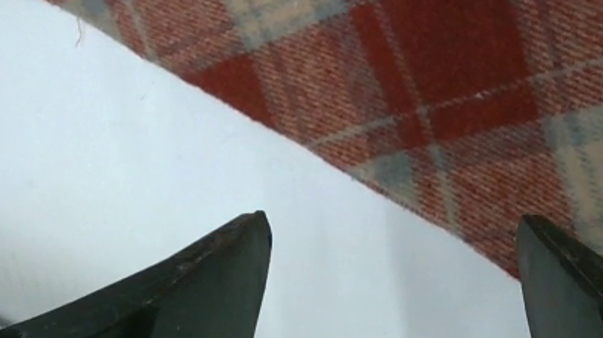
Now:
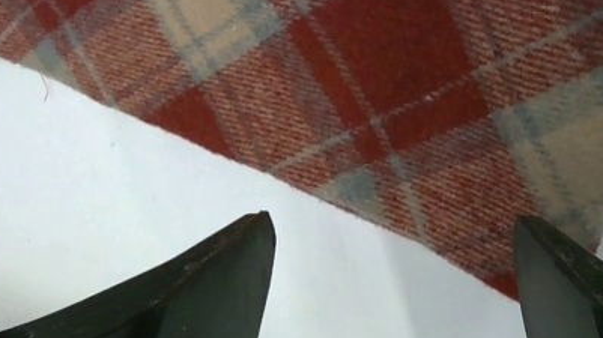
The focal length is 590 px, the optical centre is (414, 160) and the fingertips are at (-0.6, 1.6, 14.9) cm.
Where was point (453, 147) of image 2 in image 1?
[495, 145]
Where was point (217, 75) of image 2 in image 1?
[269, 46]
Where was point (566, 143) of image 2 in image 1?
out of view
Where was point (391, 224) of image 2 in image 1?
[422, 209]
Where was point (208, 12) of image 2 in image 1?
out of view
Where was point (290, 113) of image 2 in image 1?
[338, 92]
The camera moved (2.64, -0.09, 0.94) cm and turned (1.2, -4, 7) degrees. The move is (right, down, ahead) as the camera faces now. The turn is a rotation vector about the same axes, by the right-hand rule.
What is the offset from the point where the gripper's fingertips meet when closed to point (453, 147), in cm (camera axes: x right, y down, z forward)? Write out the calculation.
Match in image 1: (495, 145)
Lens distortion: small
With the camera's turn undone = (495, 145) rotated by (-1.2, 4, -7) degrees = (536, 145)
Disparity in x = 536 - 453 = 83 px
Pixels from centre = 536 - 414 = 122 px
Depth = (focal length * move right - pixels from centre * move ahead) / disparity = (590 * 2.64 - 122 * 0.94) / 83 = (1557.6 - 114.68) / 83 = 1442.92 / 83 = 17.4 cm
Right of the camera = (x - centre x) * depth / focal length = (453 - 414) * 17.4 / 590 = 1.2 cm
Down from the camera = (y - centre y) * depth / focal length = (147 - 160) * 17.4 / 590 = -0.4 cm
From the fingertips = (right, down, depth) - fingertips = (1.2, -0.4, 17.4) - (-0.6, 1.6, 14.9) = (1.8, -2.0, 2.5) cm
Between the fingers? no
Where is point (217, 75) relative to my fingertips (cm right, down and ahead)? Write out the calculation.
Match in image 1: (269, 46)
Lens distortion: small
With the camera's turn undone = (269, 46) rotated by (-1.2, 4, -7) degrees = (301, 76)
Disparity in x = 301 - 217 = 84 px
Pixels from centre = 301 - 414 = -113 px
Depth = (focal length * move right - pixels from centre * move ahead) / disparity = (590 * 2.64 - (-113) * 0.94) / 84 = (1557.6 - (-106.22)) / 84 = 1663.82 / 84 = 19.8 cm
Right of the camera = (x - centre x) * depth / focal length = (217 - 414) * 19.8 / 590 = -6.6 cm
Down from the camera = (y - centre y) * depth / focal length = (75 - 160) * 19.8 / 590 = -2.9 cm
From the fingertips = (right, down, depth) - fingertips = (-6.6, -2.9, 19.8) - (-0.6, 1.6, 14.9) = (-6.0, -4.5, 4.9) cm
Between the fingers? no
